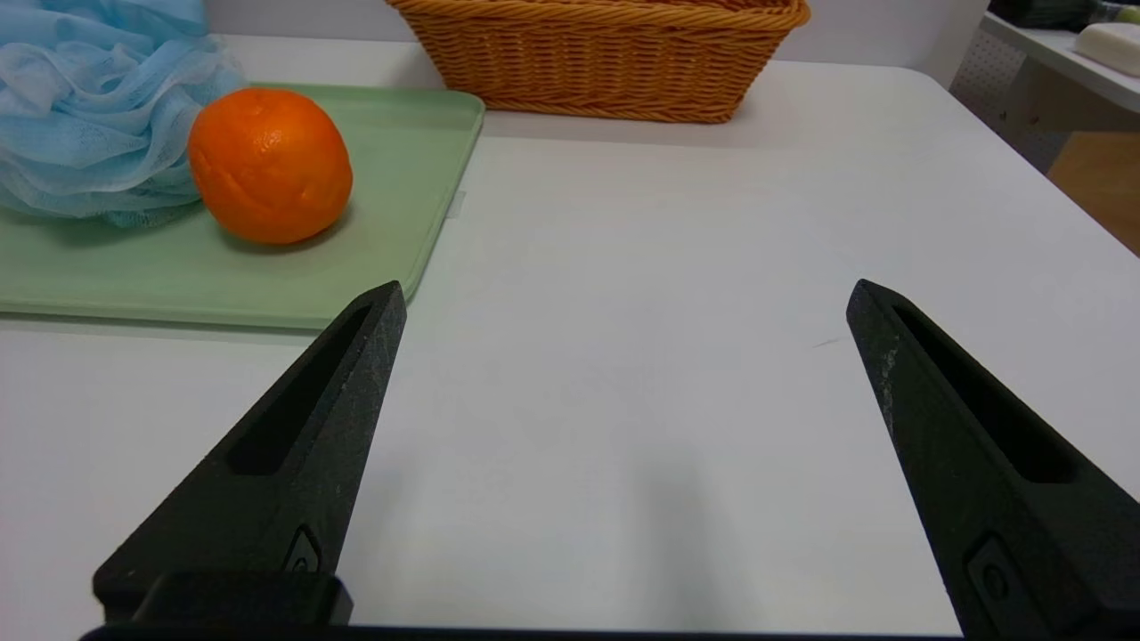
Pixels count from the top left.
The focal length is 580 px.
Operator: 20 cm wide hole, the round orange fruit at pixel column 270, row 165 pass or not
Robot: Yes.
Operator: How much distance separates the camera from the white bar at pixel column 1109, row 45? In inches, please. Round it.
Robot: From the viewpoint of this photo, the white bar at pixel column 1109, row 45 is 23 in away.
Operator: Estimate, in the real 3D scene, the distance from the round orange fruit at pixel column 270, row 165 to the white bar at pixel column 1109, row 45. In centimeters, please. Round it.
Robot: A straight line from the round orange fruit at pixel column 270, row 165 to the white bar at pixel column 1109, row 45 would be 78 cm long.
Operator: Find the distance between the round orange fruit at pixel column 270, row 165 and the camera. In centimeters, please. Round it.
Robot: Seen from the camera, the round orange fruit at pixel column 270, row 165 lies at a depth of 27 cm.
